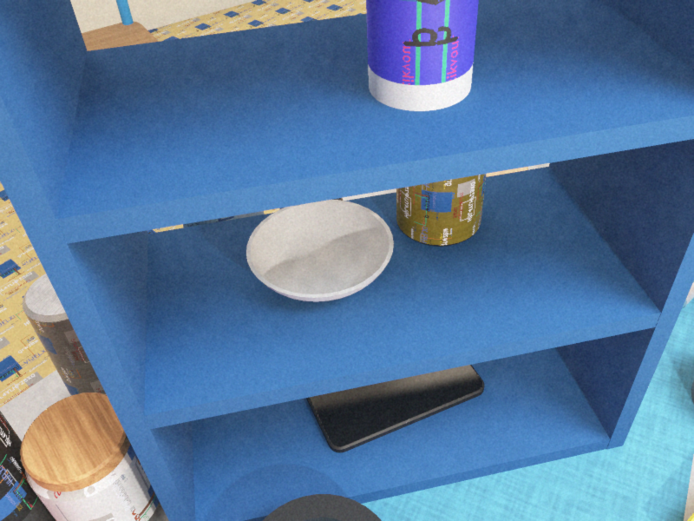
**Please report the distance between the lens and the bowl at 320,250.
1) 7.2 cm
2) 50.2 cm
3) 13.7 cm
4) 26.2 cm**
2)

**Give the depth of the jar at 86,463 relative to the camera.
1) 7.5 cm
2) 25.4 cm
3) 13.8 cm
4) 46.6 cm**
4)

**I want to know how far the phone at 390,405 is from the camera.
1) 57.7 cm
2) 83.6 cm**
1)

